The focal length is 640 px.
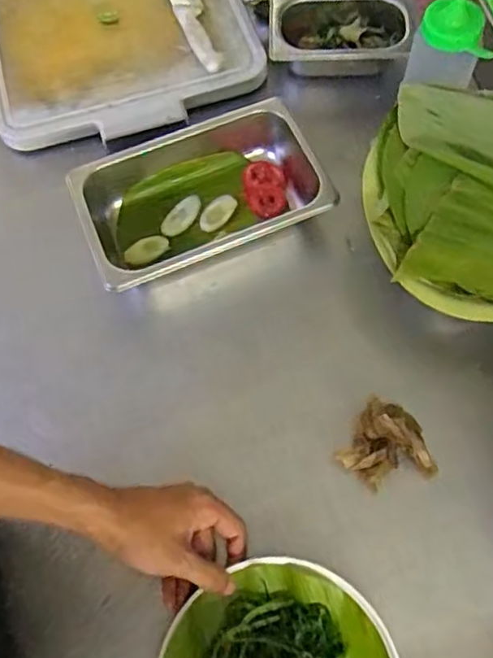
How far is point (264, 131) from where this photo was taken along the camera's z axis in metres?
0.72

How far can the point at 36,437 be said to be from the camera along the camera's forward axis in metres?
0.62

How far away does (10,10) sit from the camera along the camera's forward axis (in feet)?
2.66

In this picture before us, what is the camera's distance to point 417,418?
2.074ft

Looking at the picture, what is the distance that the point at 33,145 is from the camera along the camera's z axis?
732mm

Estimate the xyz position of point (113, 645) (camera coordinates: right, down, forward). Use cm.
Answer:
(-11.4, 26.8, 57.8)

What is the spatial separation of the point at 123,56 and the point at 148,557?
1.894ft

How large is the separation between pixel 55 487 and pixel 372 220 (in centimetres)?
35.3

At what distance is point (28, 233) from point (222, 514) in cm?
40.5

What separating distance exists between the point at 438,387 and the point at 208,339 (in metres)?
0.24

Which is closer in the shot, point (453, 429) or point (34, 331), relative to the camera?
point (453, 429)

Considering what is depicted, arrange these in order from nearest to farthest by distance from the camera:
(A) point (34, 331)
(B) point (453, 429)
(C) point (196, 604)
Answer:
(C) point (196, 604)
(B) point (453, 429)
(A) point (34, 331)

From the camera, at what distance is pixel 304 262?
28.19 inches

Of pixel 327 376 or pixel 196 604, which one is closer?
pixel 196 604

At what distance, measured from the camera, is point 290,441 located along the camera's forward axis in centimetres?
63.5

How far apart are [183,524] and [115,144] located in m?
0.43

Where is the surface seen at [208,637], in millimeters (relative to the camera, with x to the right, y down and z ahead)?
(-32, 251, 556)

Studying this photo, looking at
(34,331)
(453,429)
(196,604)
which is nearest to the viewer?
(196,604)

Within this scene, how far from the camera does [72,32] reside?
79.6 cm

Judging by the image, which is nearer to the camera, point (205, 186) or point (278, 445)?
point (278, 445)

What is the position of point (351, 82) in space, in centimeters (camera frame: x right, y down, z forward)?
(13.3, -31.2, 77.8)

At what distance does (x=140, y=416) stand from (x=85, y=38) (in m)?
0.50

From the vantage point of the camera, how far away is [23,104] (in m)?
0.75
